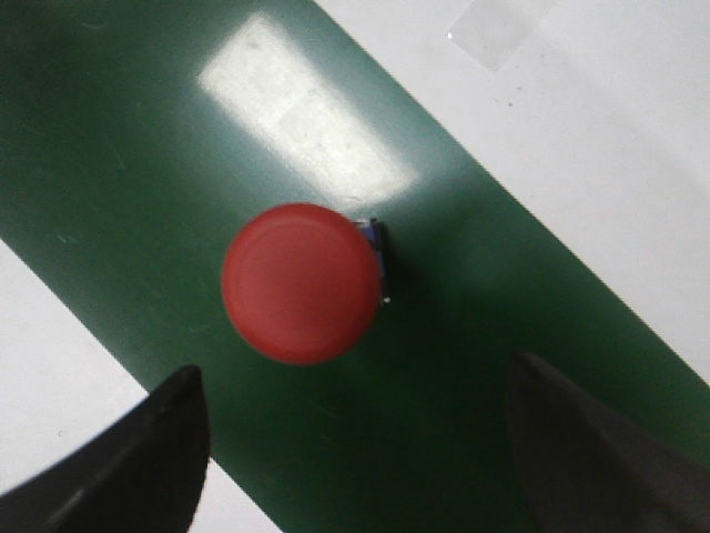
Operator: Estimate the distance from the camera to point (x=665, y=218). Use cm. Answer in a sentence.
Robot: It's about 25.4 centimetres away.
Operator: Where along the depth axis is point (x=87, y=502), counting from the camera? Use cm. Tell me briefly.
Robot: Roughly 6.8 centimetres.
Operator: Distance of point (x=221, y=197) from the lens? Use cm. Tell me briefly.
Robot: Roughly 20.3 centimetres from the viewpoint.
